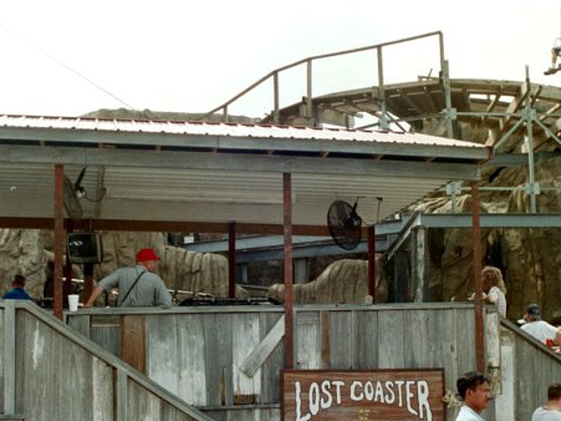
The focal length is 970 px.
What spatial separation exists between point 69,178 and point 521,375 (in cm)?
571

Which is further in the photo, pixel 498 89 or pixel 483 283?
pixel 498 89

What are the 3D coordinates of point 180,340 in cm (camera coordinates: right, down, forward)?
(-104, 136, 1001)

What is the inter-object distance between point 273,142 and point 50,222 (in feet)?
15.6

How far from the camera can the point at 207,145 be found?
31.7 ft

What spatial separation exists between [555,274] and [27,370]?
1378 centimetres

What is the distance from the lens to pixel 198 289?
2306cm

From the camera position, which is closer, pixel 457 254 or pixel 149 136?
pixel 149 136

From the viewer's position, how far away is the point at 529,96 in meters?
20.0

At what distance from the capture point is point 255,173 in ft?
34.1

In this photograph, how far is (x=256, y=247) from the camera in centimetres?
2182

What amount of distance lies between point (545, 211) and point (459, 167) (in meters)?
10.7

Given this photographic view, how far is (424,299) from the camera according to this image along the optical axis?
18.3 metres

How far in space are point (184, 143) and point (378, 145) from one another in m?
2.05

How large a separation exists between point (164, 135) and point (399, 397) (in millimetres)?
3733

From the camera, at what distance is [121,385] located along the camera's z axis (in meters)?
8.87

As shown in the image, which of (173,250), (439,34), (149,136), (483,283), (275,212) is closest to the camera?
(149,136)

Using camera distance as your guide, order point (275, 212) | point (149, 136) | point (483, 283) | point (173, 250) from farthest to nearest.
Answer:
point (173, 250) → point (275, 212) → point (483, 283) → point (149, 136)

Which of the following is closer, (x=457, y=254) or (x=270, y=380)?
(x=270, y=380)

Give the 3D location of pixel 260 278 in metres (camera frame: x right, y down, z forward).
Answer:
(-0.51, 1.74, 24.80)

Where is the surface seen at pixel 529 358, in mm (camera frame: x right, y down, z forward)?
(2813, 1673, 11091)

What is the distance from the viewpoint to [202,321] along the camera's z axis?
33.0 ft

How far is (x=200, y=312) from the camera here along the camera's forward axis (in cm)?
1005
